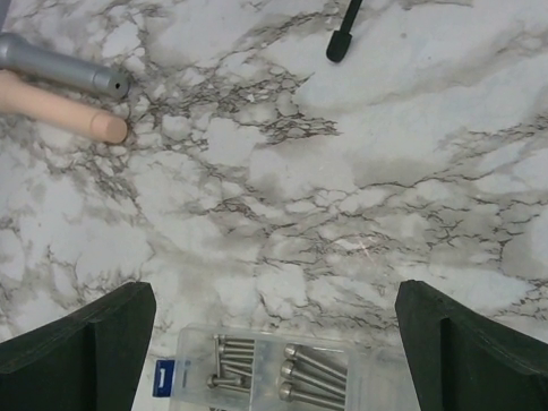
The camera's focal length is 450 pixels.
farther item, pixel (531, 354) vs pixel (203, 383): pixel (203, 383)
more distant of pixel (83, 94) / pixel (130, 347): pixel (83, 94)
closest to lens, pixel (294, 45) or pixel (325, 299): pixel (325, 299)
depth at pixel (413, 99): 12.0 inches
